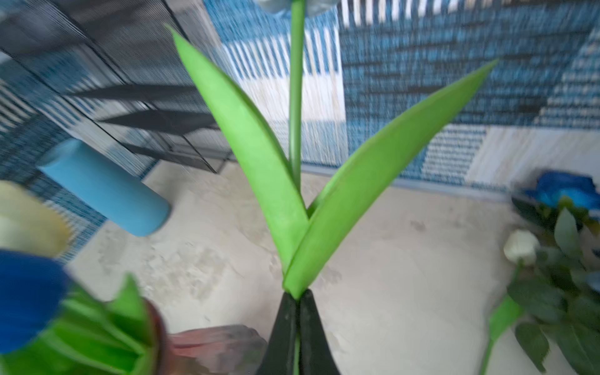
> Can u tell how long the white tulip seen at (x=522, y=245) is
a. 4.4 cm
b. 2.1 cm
a.
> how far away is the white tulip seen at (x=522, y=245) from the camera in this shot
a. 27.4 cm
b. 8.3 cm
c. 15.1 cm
a.
